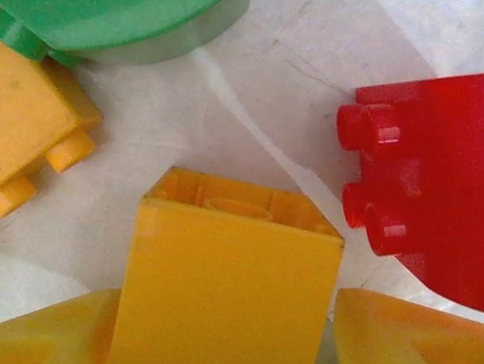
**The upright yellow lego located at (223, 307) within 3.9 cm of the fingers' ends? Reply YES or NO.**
YES

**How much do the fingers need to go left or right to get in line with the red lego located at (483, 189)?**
32 mm to the right

